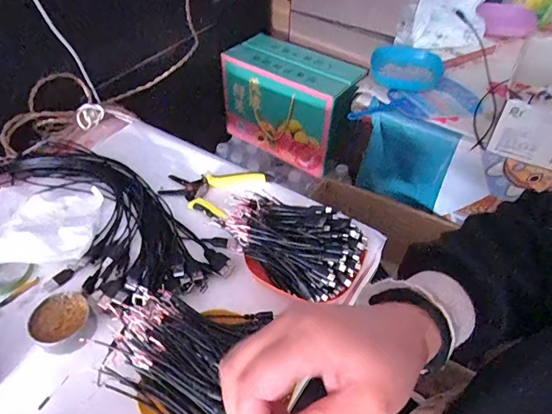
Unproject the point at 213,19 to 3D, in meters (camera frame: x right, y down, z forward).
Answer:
(-0.151, -0.456, 1.011)

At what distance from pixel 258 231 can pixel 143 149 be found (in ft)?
1.018

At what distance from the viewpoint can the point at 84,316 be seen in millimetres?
474

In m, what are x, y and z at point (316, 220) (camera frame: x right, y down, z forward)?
(0.049, 0.017, 0.501)

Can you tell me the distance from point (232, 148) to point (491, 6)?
710 mm

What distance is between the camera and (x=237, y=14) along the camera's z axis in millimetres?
1030

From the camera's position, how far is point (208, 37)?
1024mm

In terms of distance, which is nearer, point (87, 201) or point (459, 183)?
point (87, 201)

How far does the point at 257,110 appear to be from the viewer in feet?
3.470

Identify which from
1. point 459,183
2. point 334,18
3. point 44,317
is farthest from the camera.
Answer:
point 334,18

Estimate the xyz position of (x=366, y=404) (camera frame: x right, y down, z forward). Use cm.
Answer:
(4.7, 10.2, 21.6)

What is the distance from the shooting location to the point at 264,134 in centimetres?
109.3

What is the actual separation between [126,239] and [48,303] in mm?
126

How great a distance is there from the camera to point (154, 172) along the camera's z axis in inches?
26.00

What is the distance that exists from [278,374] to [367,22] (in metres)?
0.907

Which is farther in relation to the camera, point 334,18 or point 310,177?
point 310,177

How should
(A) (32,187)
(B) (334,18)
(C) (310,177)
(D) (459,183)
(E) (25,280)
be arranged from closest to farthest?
(E) (25,280) → (A) (32,187) → (D) (459,183) → (B) (334,18) → (C) (310,177)

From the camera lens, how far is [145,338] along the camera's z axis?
41.3 centimetres

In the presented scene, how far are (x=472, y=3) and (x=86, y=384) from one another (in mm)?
965

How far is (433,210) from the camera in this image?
0.832 meters

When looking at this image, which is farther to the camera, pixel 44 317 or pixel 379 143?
pixel 379 143

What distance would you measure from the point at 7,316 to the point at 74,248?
0.341 feet

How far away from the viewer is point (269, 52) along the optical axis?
3.379ft
